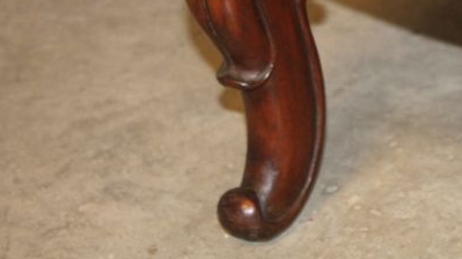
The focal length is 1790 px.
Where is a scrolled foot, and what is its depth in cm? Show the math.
Position in the image: (247, 216)
Edge pixels: (220, 199), (277, 235)
Apparent span = √((277 - 220)² + (235 - 199)²) = 67 px
Real span ≈ 3.9 cm
Depth = focal length · real span / apparent span = 1790 · 3.9 / 67 = 104.2 cm
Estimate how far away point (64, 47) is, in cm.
129.9
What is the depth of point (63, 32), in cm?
132.4
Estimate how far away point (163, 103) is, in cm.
121.3
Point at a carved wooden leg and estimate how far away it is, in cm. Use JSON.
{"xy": [262, 60], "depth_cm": 103.0}
